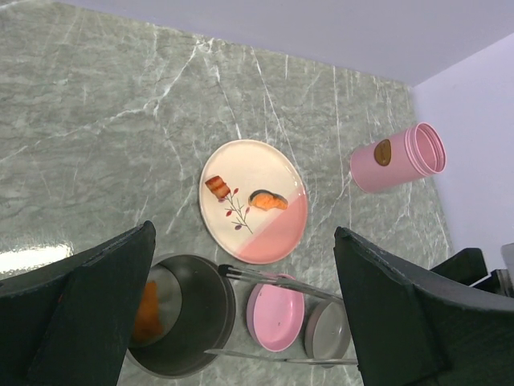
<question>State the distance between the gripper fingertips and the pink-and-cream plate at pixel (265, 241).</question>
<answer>14.6 inches</answer>
